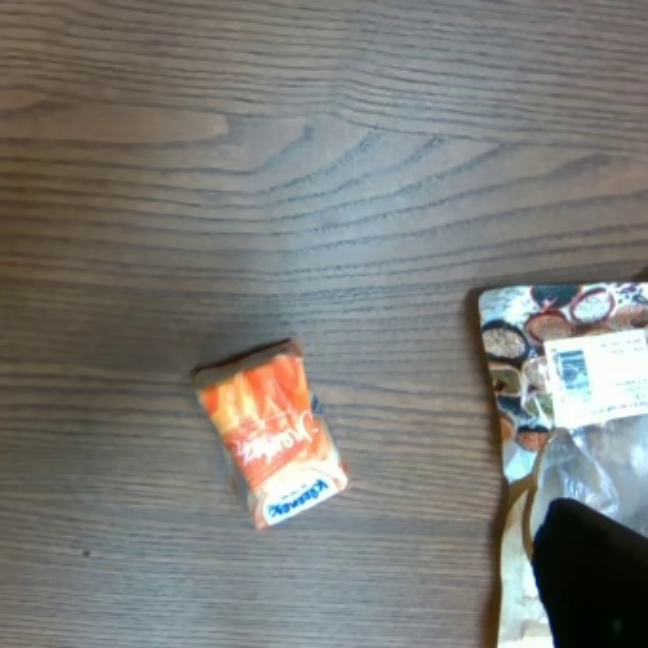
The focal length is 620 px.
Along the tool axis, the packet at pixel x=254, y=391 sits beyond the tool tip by 6 inches.
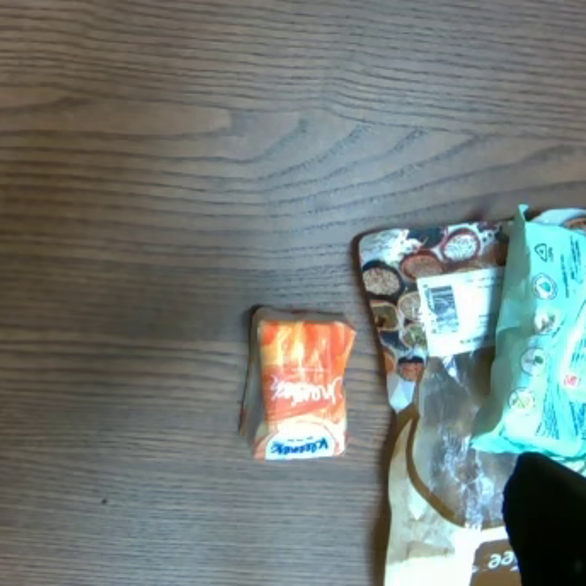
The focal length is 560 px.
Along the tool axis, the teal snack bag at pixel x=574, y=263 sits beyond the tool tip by 7 inches.
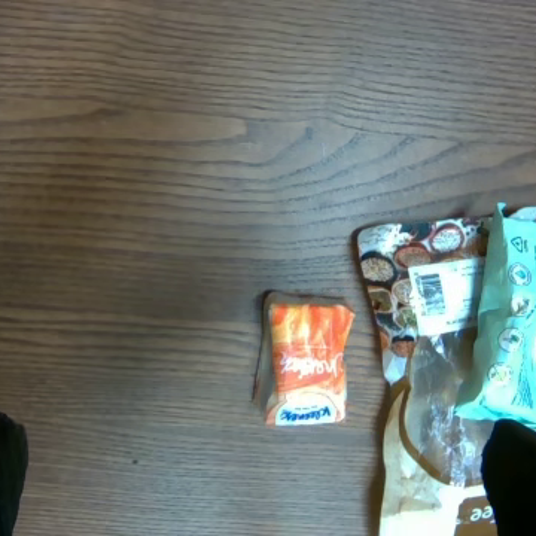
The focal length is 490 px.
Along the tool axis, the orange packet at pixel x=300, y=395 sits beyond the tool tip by 6 inches.
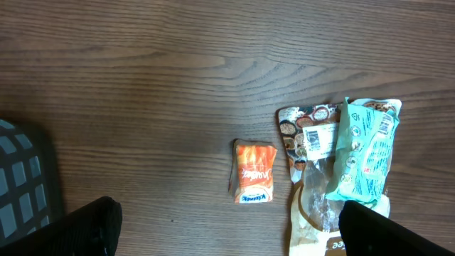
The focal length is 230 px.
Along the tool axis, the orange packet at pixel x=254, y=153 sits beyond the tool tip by 6 inches.
